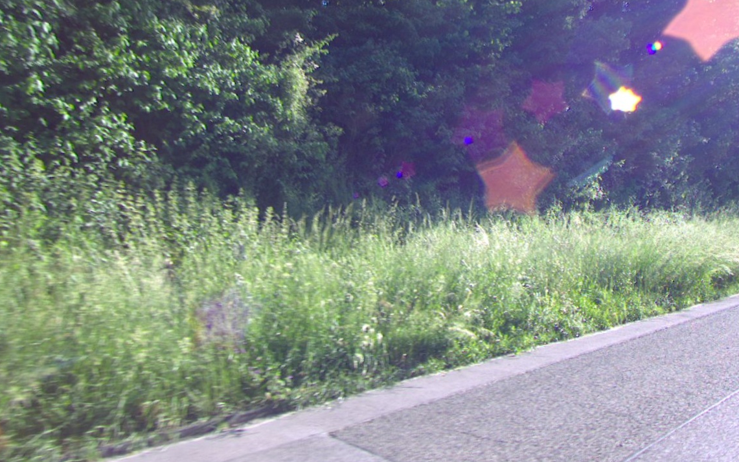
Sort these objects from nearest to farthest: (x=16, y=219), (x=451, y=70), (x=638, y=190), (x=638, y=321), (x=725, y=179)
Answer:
(x=16, y=219)
(x=638, y=321)
(x=451, y=70)
(x=638, y=190)
(x=725, y=179)

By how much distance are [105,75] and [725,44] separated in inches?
888

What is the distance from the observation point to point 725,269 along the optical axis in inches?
517

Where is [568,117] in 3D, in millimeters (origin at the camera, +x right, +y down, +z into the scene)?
(5572, -3085, 18495)

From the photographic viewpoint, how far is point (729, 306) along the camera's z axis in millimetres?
11029

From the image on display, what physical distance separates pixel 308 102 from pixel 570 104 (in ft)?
29.2

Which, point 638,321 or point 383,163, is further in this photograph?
point 383,163

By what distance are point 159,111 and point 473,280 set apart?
4.97m

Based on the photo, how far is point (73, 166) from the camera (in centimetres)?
817

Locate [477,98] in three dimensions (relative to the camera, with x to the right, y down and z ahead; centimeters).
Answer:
(252, -301, 1524)

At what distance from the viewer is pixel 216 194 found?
9.22 metres

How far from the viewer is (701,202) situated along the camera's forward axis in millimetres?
23223

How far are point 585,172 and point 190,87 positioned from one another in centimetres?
1250

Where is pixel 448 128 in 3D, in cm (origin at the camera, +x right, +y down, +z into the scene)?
(159, -201, 1318)

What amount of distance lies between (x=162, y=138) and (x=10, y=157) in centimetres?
201

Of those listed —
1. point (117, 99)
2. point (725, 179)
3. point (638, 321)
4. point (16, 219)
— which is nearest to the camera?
point (16, 219)

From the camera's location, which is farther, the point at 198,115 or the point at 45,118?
the point at 198,115

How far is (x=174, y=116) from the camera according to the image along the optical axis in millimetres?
9131

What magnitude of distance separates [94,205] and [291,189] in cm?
364

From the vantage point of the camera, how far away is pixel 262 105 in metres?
10.2

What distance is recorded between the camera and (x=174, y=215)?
727 cm

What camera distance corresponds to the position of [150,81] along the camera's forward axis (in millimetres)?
8713

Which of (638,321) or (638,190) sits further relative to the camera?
(638,190)
